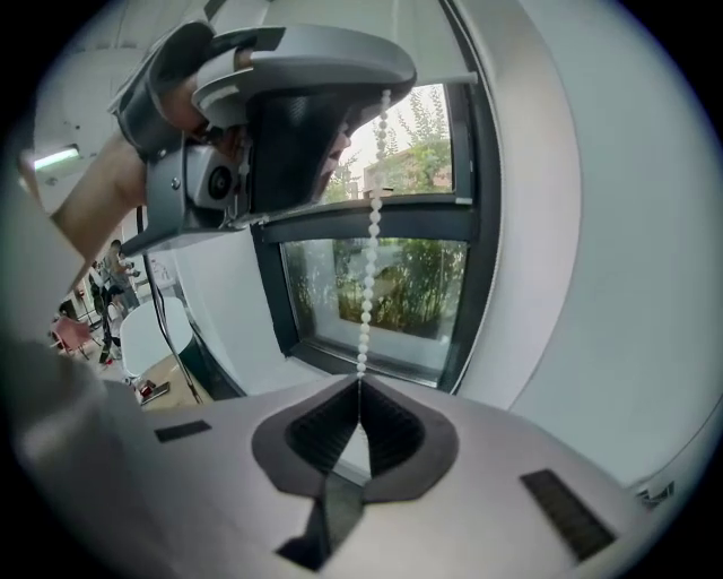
- From this vantage point, how far off is the point at <416, 311>? Round it.
- Approximately 61 cm.
- Let me know the depth of the point at <237, 166>. Round it.
- Approximately 7 cm.
- Which would the camera see as farther away: the point at <281, 206> or the point at <454, 261>?
- The point at <454, 261>.
- please estimate depth for the point at <217, 265>
Round it.
- Approximately 49 cm.
- Please report the distance between the lens and the point at <471, 348>. Round it.
- Approximately 34 cm.
- What's the distance from my viewpoint to the point at <226, 209>? Round it.
- Approximately 8 cm.
